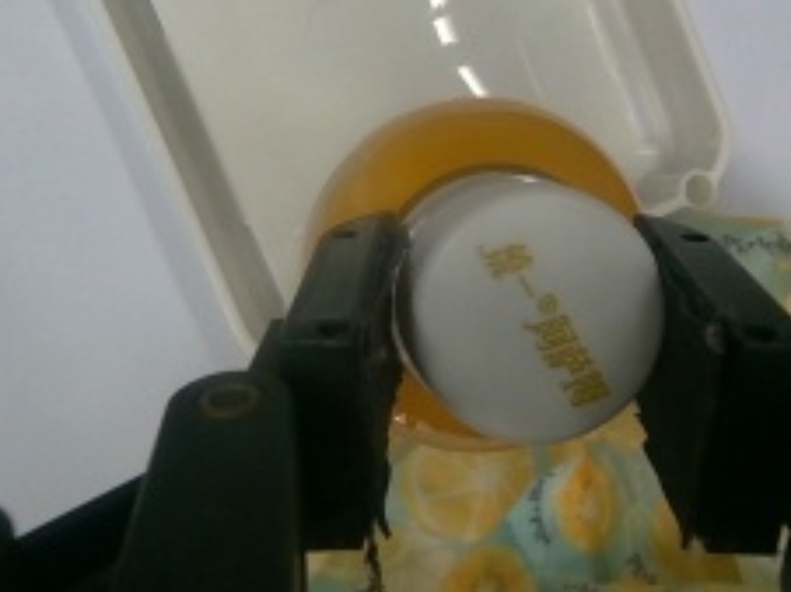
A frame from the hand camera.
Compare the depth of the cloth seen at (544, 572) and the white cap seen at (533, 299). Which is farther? cloth
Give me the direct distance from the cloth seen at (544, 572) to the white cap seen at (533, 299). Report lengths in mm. 271
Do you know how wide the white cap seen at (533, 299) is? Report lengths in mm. 32
